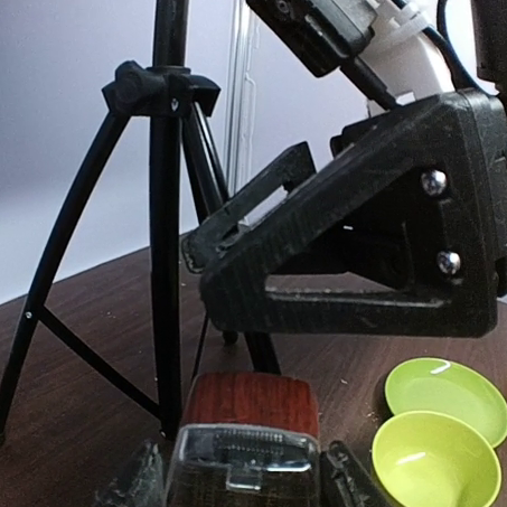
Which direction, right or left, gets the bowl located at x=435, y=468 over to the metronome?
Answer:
left
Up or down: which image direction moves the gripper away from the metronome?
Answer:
down
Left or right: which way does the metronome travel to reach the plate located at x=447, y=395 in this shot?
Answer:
right
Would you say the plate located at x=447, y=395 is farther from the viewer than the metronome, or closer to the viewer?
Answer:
farther
